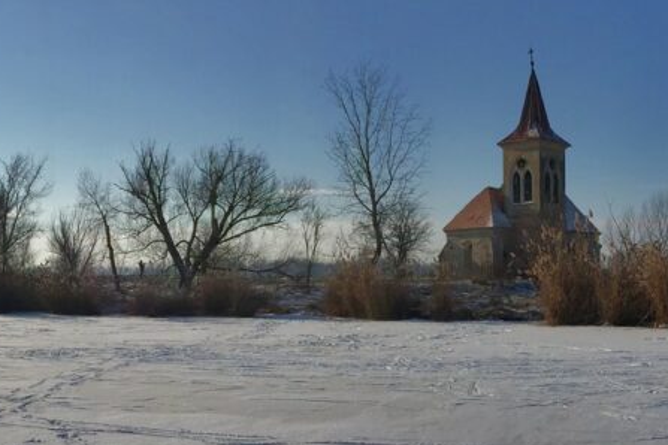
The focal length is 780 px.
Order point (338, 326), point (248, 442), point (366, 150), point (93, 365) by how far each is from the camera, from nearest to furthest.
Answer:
point (248, 442) → point (93, 365) → point (338, 326) → point (366, 150)

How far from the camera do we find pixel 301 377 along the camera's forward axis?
6.48 meters

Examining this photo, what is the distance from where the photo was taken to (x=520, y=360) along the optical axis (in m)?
7.30

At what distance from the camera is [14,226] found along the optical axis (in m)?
46.3

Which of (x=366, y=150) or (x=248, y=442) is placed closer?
(x=248, y=442)

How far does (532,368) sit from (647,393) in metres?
1.48

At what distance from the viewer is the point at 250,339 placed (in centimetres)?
1018

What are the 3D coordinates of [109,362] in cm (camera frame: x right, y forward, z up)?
(-216, 764, -135)

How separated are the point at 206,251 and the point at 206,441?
3258cm

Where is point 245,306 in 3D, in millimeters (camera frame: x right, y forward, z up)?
(-1896, 16943, -1829)

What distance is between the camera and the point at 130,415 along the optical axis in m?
5.00

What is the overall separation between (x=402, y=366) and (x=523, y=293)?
11943 millimetres

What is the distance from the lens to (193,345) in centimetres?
928

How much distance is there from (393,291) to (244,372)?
886 centimetres

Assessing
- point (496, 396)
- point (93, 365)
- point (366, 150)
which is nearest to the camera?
point (496, 396)

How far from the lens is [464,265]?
49.1 meters

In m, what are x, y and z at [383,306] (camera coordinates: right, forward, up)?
(0.97, 15.15, -1.65)

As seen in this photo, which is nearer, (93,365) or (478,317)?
(93,365)

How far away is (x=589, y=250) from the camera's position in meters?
13.5

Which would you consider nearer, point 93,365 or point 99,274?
point 93,365

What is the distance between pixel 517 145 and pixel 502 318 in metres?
36.4

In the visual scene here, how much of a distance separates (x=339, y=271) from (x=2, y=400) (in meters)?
10.9

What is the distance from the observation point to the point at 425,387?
5854mm
